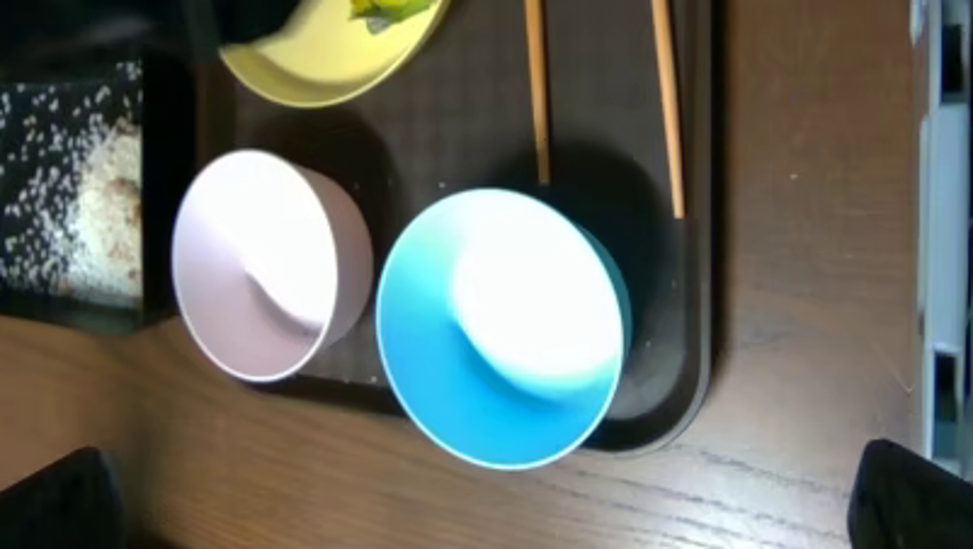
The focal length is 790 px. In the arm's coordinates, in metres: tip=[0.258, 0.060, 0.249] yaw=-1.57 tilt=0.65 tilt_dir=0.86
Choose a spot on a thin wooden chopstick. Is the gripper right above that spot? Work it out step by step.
Thin wooden chopstick: at (668, 66)
Where the gripper would land: (796, 300)
Offset right in the picture ~ -0.051 m
Offset up in the picture ~ 0.097 m
Picture right, in the arm's axes = (cos(yaw), sin(yaw)) = (cos(-1.57), sin(-1.57)) = (0.001, -1.000)
Picture up, in the arm's axes = (-sin(yaw), cos(yaw)) = (1.000, 0.001)
Move = offset right * picture right + offset up * picture up = -0.051 * (0.001, -1.000) + 0.097 * (1.000, 0.001) = (0.097, 0.051) m
New position = tip + move = (0.258, 0.060) + (0.097, 0.051) = (0.355, 0.111) m
Distance to move = sqrt(0.097**2 + 0.051**2) = 0.110 m
Lined up (within 0.02 m)? 0.110 >= 0.02, so no
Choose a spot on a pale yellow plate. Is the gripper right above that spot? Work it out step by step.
Pale yellow plate: at (323, 59)
Where the gripper would land: (796, 300)
Offset right in the picture ~ -0.244 m
Offset up in the picture ~ 0.118 m
Picture right, in the arm's axes = (cos(yaw), sin(yaw)) = (cos(-1.57), sin(-1.57)) = (0.001, -1.000)
Picture up, in the arm's axes = (-sin(yaw), cos(yaw)) = (1.000, 0.001)
Move = offset right * picture right + offset up * picture up = -0.244 * (0.001, -1.000) + 0.118 * (1.000, 0.001) = (0.118, 0.244) m
New position = tip + move = (0.258, 0.060) + (0.118, 0.244) = (0.376, 0.304) m
Distance to move = sqrt(0.118**2 + 0.244**2) = 0.271 m
Lined up (within 0.02 m)? 0.271 >= 0.02, so no
